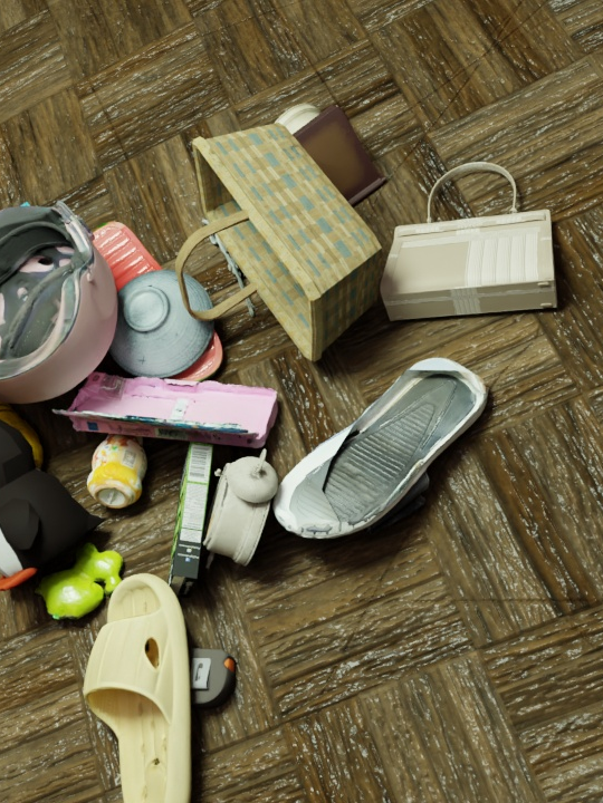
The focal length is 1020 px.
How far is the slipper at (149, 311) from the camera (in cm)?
125.8
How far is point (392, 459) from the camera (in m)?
1.020
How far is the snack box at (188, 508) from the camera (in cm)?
109.4
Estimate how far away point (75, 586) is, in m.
1.122
